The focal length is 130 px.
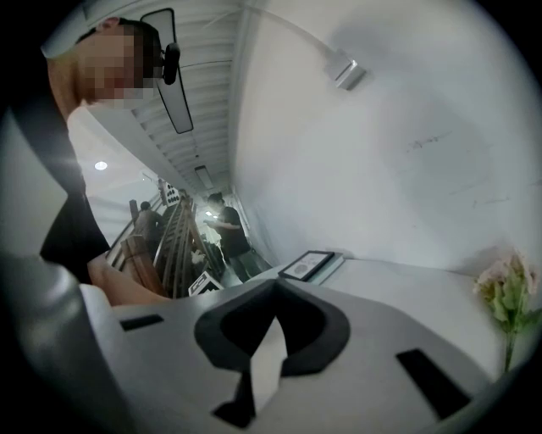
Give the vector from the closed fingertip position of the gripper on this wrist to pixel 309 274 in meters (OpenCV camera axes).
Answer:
(0.133, 0.155, 0.313)

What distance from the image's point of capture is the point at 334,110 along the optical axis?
12.78 inches

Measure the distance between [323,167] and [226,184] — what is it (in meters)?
4.346

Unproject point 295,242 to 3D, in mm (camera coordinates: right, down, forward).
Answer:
(175, 227, 1029)

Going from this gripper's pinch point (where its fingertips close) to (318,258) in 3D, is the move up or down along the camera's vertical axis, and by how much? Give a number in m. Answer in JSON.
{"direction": "down", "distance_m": 0.132}

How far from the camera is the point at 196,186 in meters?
3.529

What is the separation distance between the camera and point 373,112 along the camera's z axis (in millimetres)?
228

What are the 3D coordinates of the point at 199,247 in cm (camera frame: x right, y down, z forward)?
(-167.0, 73.5, 258.8)

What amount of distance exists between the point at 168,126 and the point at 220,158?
4.836 ft

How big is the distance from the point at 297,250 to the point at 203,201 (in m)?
4.785

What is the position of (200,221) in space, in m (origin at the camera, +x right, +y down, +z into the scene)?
(-2.940, 0.259, 4.695)

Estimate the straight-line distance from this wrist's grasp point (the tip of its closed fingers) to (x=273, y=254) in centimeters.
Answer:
193.2

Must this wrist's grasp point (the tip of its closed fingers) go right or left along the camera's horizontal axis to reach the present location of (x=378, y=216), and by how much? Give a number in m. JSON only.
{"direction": "right", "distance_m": 0.330}

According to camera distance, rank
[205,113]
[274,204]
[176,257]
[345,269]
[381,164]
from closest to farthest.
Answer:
[381,164] < [345,269] < [274,204] < [205,113] < [176,257]

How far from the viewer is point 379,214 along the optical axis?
325 millimetres

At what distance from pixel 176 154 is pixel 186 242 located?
1.626m

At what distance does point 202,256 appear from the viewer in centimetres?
226.8

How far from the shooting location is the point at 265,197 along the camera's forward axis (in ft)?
4.299

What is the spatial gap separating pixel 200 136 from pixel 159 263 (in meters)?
1.932

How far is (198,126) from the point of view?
1.515 meters

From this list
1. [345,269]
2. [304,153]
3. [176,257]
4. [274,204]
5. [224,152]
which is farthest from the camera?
[224,152]

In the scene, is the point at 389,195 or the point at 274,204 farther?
the point at 274,204

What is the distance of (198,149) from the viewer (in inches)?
79.49

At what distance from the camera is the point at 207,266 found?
2283 mm

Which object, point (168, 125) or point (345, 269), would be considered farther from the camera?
point (168, 125)

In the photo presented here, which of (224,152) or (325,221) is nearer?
(325,221)

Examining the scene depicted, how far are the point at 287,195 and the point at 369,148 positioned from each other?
598mm
